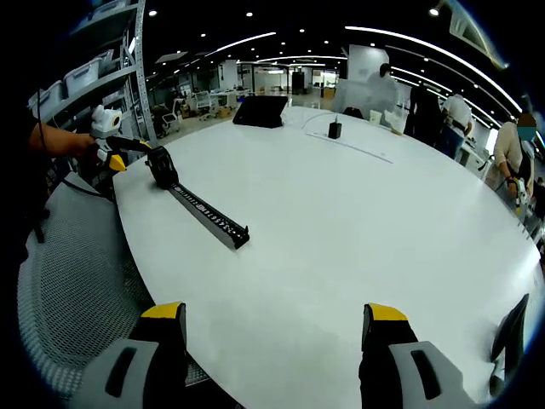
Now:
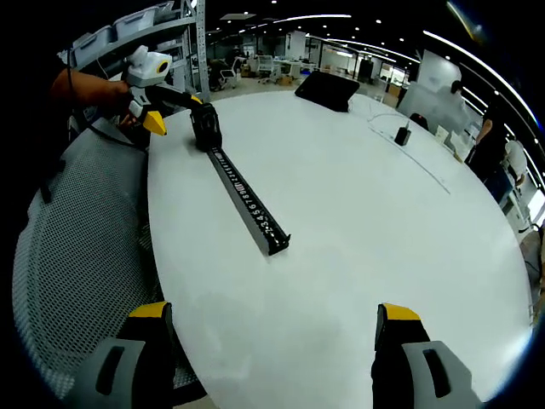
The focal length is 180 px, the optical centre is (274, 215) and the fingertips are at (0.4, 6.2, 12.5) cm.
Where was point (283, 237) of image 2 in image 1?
[243, 231]
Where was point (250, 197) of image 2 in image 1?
[211, 211]
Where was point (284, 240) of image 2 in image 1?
[244, 232]
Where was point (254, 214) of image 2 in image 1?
[216, 222]
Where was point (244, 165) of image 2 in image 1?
[201, 191]
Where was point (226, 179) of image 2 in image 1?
[188, 204]
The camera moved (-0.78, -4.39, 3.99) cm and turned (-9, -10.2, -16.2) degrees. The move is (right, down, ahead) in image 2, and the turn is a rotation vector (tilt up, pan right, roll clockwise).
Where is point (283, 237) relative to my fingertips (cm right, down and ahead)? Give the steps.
Match in image 1: (243, 231)
Lens distortion: small
Without the rotation = (243, 231) rotated by (9, 10.2, 16.2) degrees = (276, 198)
Disparity in y = 198 − 237 = -39 px
Pixels from centre = 198 − 215 = -17 px
Depth = (focal length × move down − pixels from centre × move ahead) / disparity = (180 × (-4.39) − (-17) × 3.99) / (-39) = (-790.2 − (-67.83)) / (-39) = -722.37 / (-39) = 18.5 cm
Right of the camera = (x − centre x) × depth / focal length = (283 − 274) × 18.5 / 180 = 0.9 cm
Down from the camera = (y − centre y) × depth / focal length = (237 − 215) × 18.5 / 180 = 2.3 cm
From the fingertips = (right, down, depth) − fingertips = (0.9, 2.3, 18.5) − (0.4, 6.2, 12.5) = (0.5, -3.9, 6.0) cm
Between the fingers? no
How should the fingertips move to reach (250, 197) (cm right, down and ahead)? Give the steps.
Match in image 1: (211, 211)
Lens distortion: small
Without the rotation = (211, 211) rotated by (9, 10.2, 16.2) degrees = (251, 171)
Disparity in y = 171 − 197 = -26 px
Pixels from centre = 171 − 215 = -44 px
Depth = (focal length × move down − pixels from centre × move ahead) / disparity = (180 × (-4.39) − (-44) × 3.99) / (-26) = (-790.2 − (-175.56)) / (-26) = -614.64 / (-26) = 23.6 cm
Right of the camera = (x − centre x) × depth / focal length = (250 − 274) × 23.6 / 180 = -3.1 cm
Down from the camera = (y − centre y) × depth / focal length = (197 − 215) × 23.6 / 180 = -2.4 cm
From the fingertips = (right, down, depth) − fingertips = (-3.1, -2.4, 23.6) − (0.4, 6.2, 12.5) = (-3.5, -8.6, 11.1) cm
Between the fingers? no
